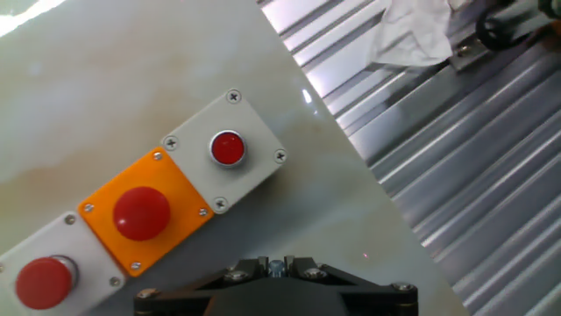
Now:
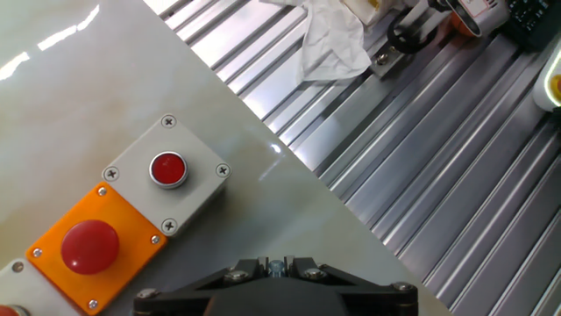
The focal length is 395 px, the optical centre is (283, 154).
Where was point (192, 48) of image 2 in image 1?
[263, 10]
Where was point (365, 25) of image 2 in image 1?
[454, 9]
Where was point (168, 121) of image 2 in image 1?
[233, 96]
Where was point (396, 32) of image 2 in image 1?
[487, 26]
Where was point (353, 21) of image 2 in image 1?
[441, 3]
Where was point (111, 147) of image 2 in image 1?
[167, 105]
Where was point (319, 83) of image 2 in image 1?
[390, 67]
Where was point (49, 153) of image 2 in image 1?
[106, 100]
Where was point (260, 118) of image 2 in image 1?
[321, 95]
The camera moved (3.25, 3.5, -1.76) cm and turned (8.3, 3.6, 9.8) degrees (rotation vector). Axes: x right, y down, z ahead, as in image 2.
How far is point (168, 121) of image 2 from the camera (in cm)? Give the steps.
Match in image 1: (233, 96)
Lens distortion: small
Without the rotation = (233, 96) rotated by (-8.3, -3.6, -9.8) degrees = (204, 165)
Shift in y = 165 - 121 = 44 px
Pixels from centre = 165 - 154 = 11 px
Depth = (focal length * move down - pixels from centre * move ahead) / shift = (395 * 3.5 - 11 * (-1.76)) / 44 = (1382.5 - (-19.36)) / 44 = 1401.86 / 44 = 31.9 cm
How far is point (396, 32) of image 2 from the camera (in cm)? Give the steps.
Match in image 1: (487, 26)
Lens distortion: small
Without the rotation = (487, 26) rotated by (-8.3, -3.6, -9.8) degrees = (431, 61)
Shift in x = 431 - 396 = 35 px
Pixels from centre = 431 - 283 = 148 px
Depth = (focal length * move right - pixels from centre * move ahead) / shift = (395 * 3.25 - 148 * (-1.76)) / 35 = (1283.75 - (-260.48)) / 35 = 1544.23 / 35 = 44.1 cm
